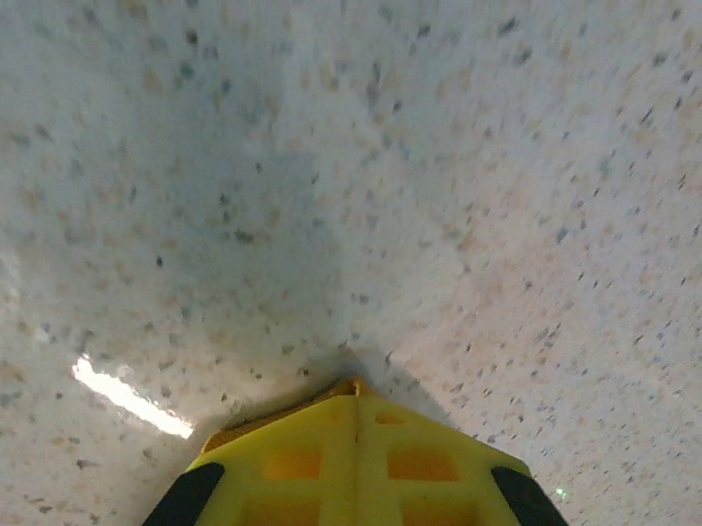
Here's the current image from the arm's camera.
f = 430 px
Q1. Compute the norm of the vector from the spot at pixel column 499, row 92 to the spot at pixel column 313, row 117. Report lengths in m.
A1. 0.039 meters

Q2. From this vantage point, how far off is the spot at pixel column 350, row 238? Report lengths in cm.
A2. 8.8 centimeters

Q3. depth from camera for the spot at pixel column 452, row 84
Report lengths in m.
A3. 0.081 meters

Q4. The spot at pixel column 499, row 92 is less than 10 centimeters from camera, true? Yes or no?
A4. yes

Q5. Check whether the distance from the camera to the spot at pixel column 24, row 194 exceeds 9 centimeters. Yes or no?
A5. no

